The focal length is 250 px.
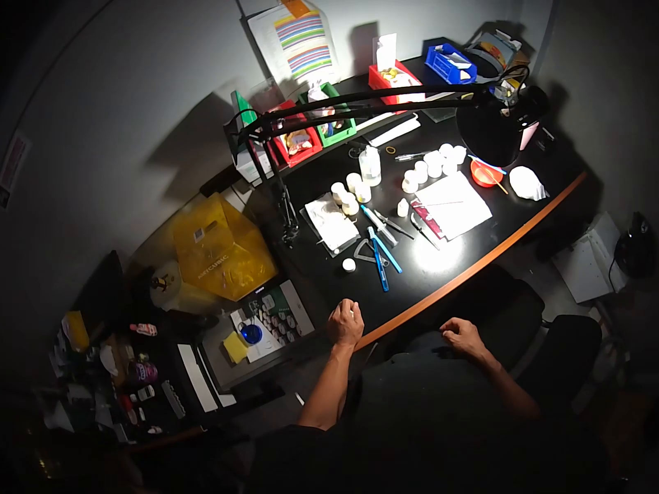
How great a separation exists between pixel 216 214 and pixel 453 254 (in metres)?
0.679

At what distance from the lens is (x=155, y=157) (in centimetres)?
59.4

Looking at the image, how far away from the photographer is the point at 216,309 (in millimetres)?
905

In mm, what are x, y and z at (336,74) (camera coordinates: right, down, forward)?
(7, -532, 646)

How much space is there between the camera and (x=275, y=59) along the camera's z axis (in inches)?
20.72

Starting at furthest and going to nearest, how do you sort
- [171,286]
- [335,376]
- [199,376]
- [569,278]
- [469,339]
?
[569,278] → [199,376] → [171,286] → [335,376] → [469,339]

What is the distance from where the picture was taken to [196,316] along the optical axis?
83.8cm

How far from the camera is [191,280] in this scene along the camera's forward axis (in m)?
0.650

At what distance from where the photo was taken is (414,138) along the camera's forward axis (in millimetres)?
820

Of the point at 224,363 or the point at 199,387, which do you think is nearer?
the point at 199,387

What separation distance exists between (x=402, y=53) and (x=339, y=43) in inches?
11.24

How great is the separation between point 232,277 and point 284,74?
28.38 inches

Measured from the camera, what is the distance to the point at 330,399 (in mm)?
447

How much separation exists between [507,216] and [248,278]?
0.903 meters

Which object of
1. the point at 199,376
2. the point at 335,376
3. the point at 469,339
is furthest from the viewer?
the point at 199,376

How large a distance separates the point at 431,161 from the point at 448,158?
62 mm

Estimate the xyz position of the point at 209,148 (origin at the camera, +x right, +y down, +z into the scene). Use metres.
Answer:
(-0.365, -0.295, 0.654)

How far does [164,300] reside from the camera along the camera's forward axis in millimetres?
709

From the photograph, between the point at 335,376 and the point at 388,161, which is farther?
the point at 388,161

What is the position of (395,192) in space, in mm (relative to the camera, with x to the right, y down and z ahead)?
(197, -167, 739)

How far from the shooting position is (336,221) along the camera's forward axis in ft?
2.467

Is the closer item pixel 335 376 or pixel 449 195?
pixel 335 376

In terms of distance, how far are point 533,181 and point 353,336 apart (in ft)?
2.473
